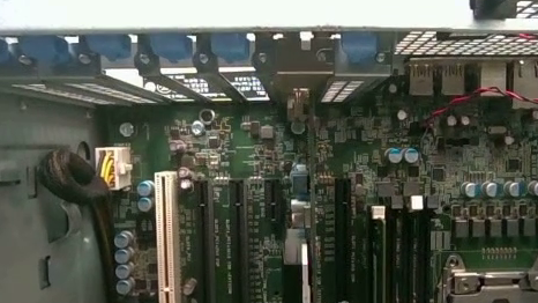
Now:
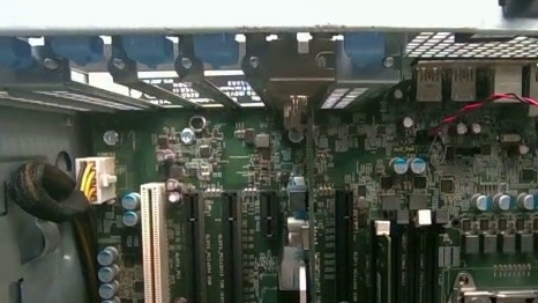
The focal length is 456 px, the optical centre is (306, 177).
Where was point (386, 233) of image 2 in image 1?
[381, 217]
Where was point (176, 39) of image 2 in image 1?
[194, 38]
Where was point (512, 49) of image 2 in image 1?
[494, 47]
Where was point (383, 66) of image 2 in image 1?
[376, 61]
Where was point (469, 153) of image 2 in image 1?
[458, 143]
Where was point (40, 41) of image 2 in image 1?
[76, 39]
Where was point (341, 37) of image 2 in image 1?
[338, 36]
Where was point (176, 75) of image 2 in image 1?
[193, 70]
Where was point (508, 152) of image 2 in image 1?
[495, 143]
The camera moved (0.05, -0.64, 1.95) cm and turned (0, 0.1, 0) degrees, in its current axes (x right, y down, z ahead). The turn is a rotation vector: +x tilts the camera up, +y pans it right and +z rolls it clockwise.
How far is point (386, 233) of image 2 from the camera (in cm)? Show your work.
In image 1: (381, 217)
Lens distortion: small
With the camera's turn undone = (381, 217) rotated by (0, -0.1, 0) degrees = (380, 217)
Parallax in y = 217 - 233 = -16 px
Pixels from centre = 217 - 177 = 40 px
Depth = (focal length * move down - pixels from centre * move ahead) / parallax = (456 * (-0.64) - 40 * 1.95) / (-16) = (-291.84 - 78) / (-16) = -369.84 / (-16) = 23.1 cm
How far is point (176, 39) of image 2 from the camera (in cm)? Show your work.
In image 1: (194, 38)
Lens distortion: small
With the camera's turn undone = (194, 38) rotated by (0, -0.1, 0) degrees = (193, 38)
Parallax in x = 193 - 176 = 17 px
Pixels from centre = 193 - 306 = -113 px
Depth = (focal length * move right - pixels from centre * move ahead) / parallax = (456 * 0.05 - (-113) * 1.95) / 17 = (22.8 - (-220.35)) / 17 = 243.15 / 17 = 14.3 cm
